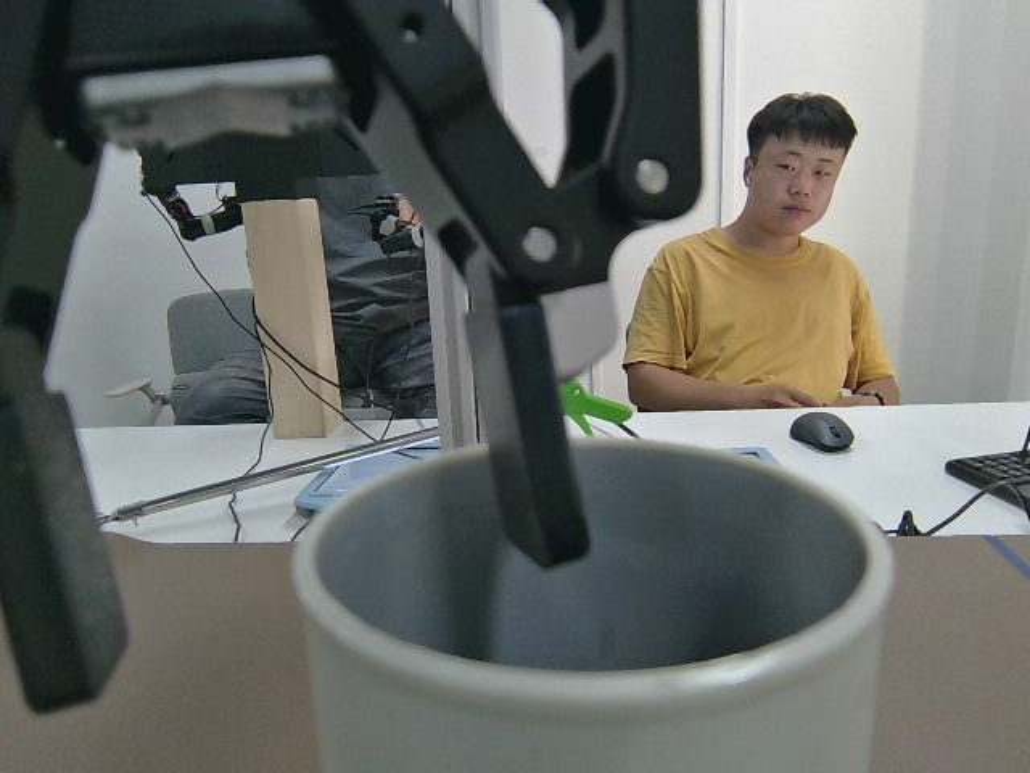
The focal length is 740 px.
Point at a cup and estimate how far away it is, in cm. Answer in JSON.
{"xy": [710, 640], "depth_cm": 14.1}
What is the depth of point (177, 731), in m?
0.423
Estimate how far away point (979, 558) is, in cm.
56.3
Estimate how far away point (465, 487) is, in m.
0.144
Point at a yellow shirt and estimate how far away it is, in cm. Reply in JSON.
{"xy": [728, 313], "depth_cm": 155.8}
